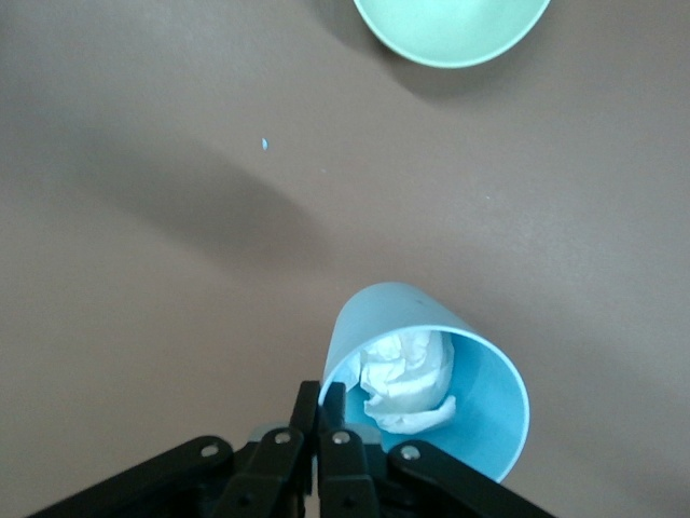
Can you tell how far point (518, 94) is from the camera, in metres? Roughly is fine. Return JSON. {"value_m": 0.32}
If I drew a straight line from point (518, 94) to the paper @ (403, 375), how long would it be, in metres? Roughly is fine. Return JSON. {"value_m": 0.24}
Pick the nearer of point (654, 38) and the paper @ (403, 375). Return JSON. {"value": "paper @ (403, 375)"}
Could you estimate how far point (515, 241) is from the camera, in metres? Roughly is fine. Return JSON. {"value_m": 0.35}
